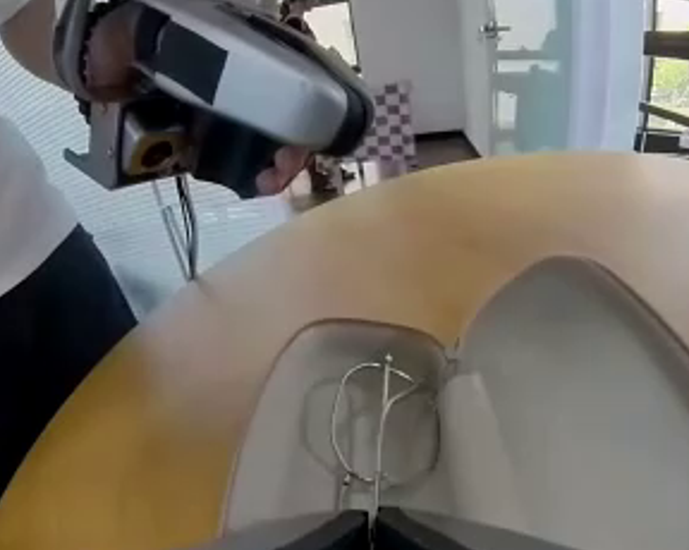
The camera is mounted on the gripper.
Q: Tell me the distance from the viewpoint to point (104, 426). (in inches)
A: 7.6 inches
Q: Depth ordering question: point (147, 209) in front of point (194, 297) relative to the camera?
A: nope
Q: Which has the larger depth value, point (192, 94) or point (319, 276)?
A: point (319, 276)
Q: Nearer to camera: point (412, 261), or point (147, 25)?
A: point (147, 25)
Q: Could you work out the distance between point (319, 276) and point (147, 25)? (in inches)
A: 8.0 inches
